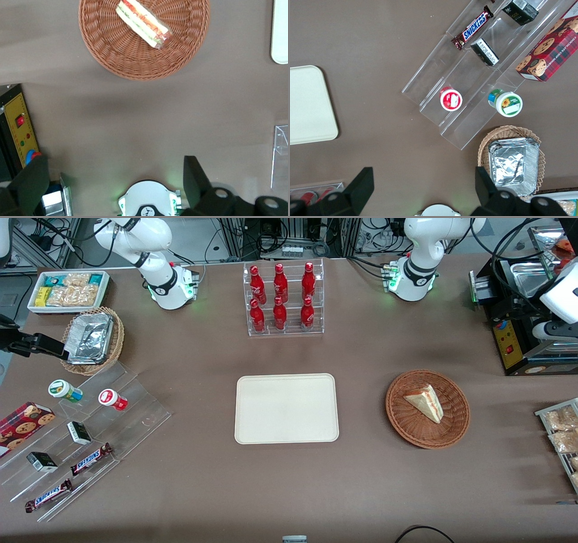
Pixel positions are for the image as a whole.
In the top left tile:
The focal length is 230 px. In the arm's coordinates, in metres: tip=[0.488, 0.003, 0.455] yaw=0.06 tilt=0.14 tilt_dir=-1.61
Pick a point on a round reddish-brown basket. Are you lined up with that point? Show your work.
Round reddish-brown basket: at (99, 28)
Where the gripper would land: (131, 53)
Gap right in the picture ≈ -0.077 m
Gap up in the picture ≈ 0.063 m
Picture right, in the arm's axes = (cos(yaw), sin(yaw)) = (cos(0.06), sin(0.06)) = (0.998, 0.060)
Picture up, in the arm's axes = (-sin(yaw), cos(yaw)) = (-0.060, 0.998)
Move = gap right * picture right + gap up * picture up = -0.077 * (0.998, 0.060) + 0.063 * (-0.060, 0.998) = (-0.081, 0.058) m
Target = tip + move = (0.488, 0.003) + (-0.081, 0.058) = (0.407, 0.061) m
Length of the move = sqrt((-0.081)^2 + 0.058^2) = 0.100 m
Lined up (within 0.02 m)? 0.100 >= 0.02, so no
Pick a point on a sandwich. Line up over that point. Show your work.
Sandwich: at (141, 21)
Where the gripper would land: (131, 53)
Gap right in the picture ≈ 0.024 m
Gap up in the picture ≈ 0.082 m
Picture right, in the arm's axes = (cos(yaw), sin(yaw)) = (cos(0.06), sin(0.06)) = (0.998, 0.060)
Picture up, in the arm's axes = (-sin(yaw), cos(yaw)) = (-0.060, 0.998)
Move = gap right * picture right + gap up * picture up = 0.024 * (0.998, 0.060) + 0.082 * (-0.060, 0.998) = (0.019, 0.083) m
Target = tip + move = (0.488, 0.003) + (0.019, 0.083) = (0.507, 0.086) m
Length of the move = sqrt(0.019^2 + 0.083^2) = 0.085 m
Lined up to begin with (within 0.02 m)? 0.085 >= 0.02, so no
